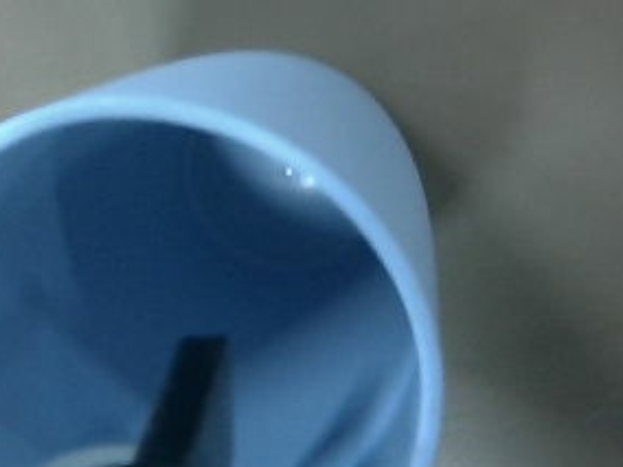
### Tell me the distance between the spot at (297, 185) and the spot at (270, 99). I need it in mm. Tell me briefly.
Around 83 mm.

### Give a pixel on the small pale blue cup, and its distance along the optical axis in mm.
(156, 338), 205 mm

